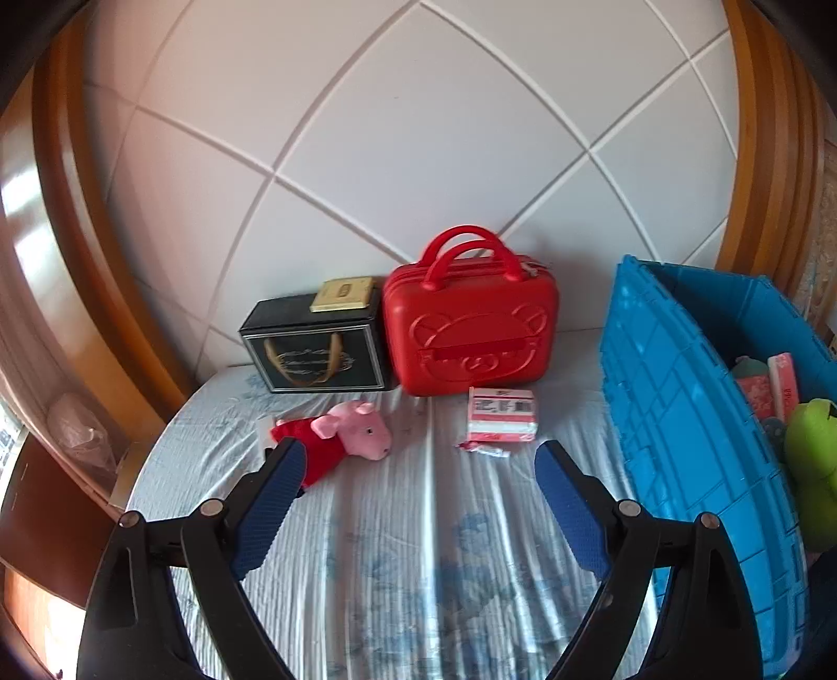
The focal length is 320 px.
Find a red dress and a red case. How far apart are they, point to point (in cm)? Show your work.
Red dress: at (324, 454), depth ≈ 47.6 cm
Red case: at (472, 322), depth ≈ 49.7 cm
Gap across the image ≈ 31.2 cm
Depth gap = 49.7 - 47.6 = 2.1 cm
Distance = √(gap across the image² + depth gap²) = √(31.2² + 2.1²) = 31.3 cm
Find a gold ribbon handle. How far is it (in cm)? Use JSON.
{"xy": [335, 348], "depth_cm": 55.6}
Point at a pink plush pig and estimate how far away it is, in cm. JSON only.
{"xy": [353, 428], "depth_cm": 50.3}
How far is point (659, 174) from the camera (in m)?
0.467
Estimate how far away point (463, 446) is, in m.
0.528
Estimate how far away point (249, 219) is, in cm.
53.2
